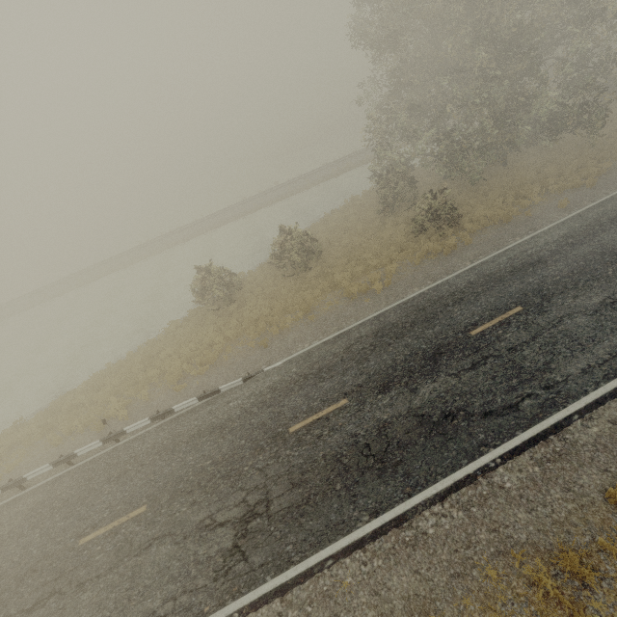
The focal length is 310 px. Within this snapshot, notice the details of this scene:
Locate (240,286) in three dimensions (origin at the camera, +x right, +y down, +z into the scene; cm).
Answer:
(-443, -142, 2012)

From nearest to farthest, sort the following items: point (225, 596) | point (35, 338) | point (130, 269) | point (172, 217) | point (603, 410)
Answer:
point (225, 596) < point (603, 410) < point (35, 338) < point (130, 269) < point (172, 217)

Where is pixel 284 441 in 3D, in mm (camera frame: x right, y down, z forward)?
(-787, 4418, 10281)

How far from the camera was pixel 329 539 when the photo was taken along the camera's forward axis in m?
7.76

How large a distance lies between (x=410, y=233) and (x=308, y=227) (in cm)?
1063

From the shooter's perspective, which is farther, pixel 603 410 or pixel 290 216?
pixel 290 216

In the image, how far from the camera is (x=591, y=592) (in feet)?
19.2

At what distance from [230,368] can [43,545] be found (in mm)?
8357

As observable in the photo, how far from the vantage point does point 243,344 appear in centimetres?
1596

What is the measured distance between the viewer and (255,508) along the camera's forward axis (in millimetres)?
8867

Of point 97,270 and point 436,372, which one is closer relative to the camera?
point 436,372

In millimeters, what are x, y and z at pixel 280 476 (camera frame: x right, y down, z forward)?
(-864, 5108, 9367)

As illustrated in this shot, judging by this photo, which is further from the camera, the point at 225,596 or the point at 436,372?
the point at 436,372

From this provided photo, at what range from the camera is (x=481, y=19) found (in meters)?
16.2

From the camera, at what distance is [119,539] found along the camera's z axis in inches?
372

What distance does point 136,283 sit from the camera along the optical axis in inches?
1236

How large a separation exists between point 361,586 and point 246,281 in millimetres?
17727

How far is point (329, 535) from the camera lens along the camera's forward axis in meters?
7.82

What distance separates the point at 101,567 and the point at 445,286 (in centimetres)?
1576

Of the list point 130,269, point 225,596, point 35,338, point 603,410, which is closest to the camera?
point 225,596

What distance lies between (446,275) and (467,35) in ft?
46.6

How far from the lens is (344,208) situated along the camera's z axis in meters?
27.4
